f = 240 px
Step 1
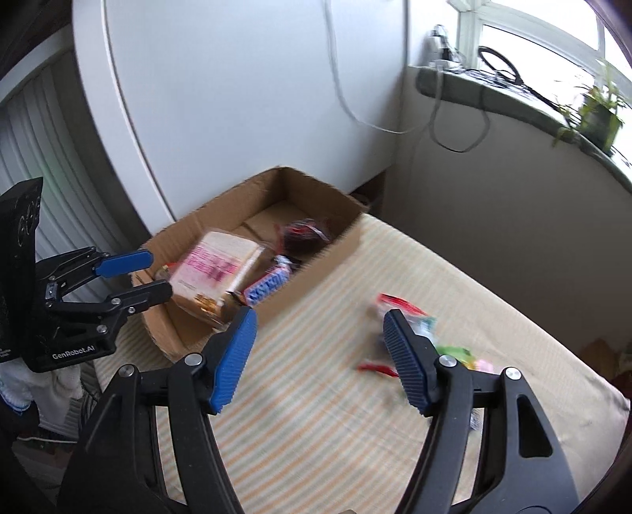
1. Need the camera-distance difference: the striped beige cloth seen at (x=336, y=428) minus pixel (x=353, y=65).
Estimated -0.201 m.
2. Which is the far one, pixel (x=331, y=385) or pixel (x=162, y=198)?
Pixel (x=162, y=198) is farther.
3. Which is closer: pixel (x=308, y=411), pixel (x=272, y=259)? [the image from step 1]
Looks like pixel (x=308, y=411).
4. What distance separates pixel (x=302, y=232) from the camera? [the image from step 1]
Approximately 0.284 m.
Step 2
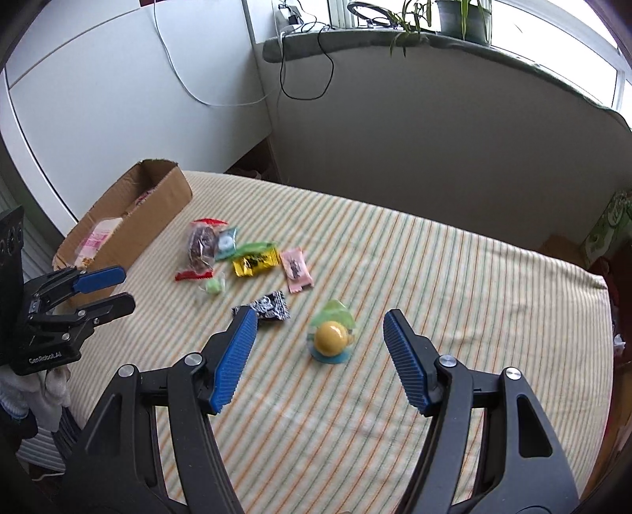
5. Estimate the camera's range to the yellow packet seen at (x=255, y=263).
I'd say 0.233 m.
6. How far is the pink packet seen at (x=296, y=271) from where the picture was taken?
I'd estimate 0.227 m.
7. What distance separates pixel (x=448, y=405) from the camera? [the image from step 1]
Estimated at 0.052 m.
